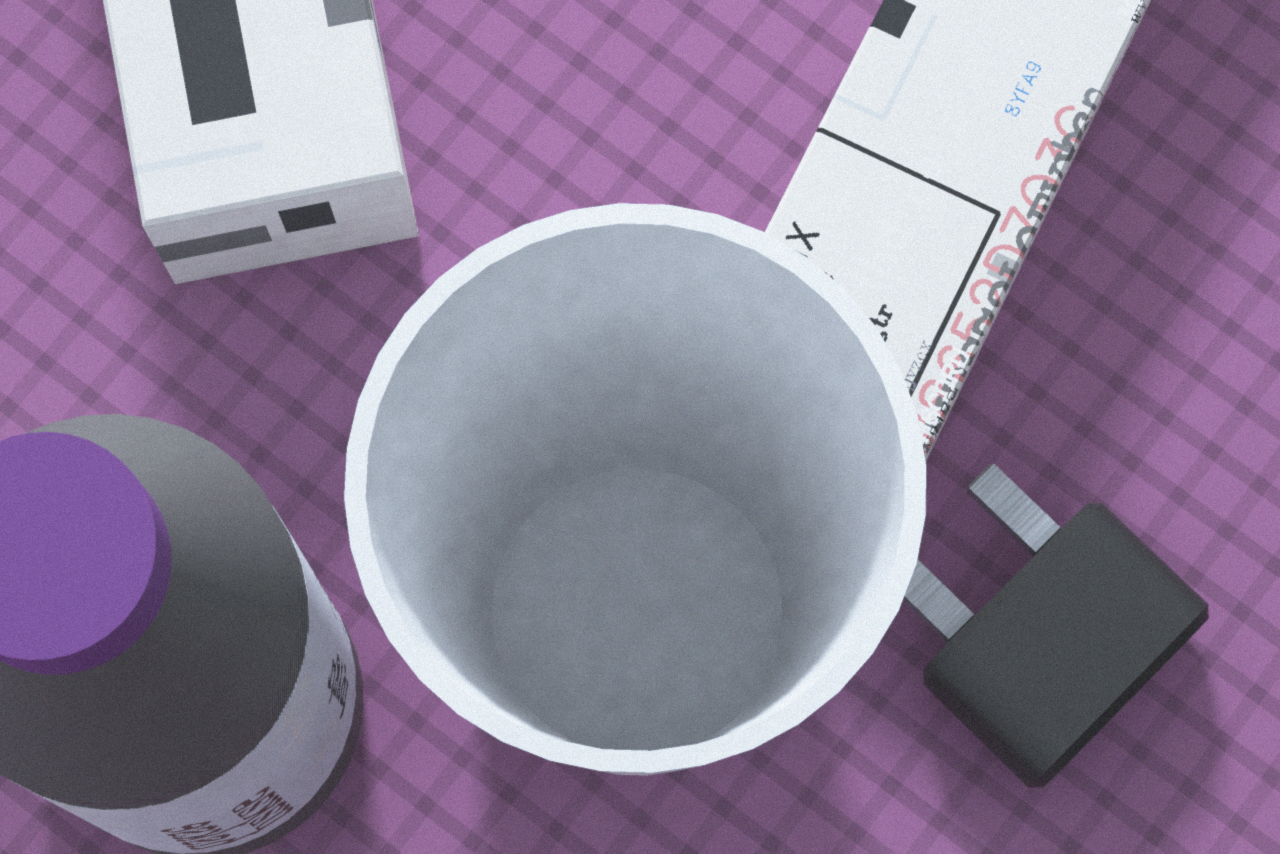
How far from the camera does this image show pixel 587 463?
0.520m

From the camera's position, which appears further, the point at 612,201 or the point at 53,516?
the point at 612,201

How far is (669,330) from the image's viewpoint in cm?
46.2

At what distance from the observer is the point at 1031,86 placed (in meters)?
0.512

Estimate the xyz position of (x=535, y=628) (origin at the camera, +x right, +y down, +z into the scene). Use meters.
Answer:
(-0.019, 0.036, 0.521)

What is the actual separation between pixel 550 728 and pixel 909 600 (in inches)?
2.62

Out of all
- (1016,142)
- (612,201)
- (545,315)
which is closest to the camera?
(545,315)

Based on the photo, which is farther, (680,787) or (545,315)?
(680,787)

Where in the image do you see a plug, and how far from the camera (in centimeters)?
[1054,632], 50.5 centimeters

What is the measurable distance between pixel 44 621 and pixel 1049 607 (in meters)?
0.196

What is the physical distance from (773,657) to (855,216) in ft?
0.261

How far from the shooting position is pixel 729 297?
1.452ft

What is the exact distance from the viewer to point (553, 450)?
506 mm

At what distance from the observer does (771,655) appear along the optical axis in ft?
1.705

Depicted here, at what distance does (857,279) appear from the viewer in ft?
1.653

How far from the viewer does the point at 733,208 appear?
0.543 m

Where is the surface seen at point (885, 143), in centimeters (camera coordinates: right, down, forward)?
(4.3, -4.9, 50.9)

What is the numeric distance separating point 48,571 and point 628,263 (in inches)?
4.12
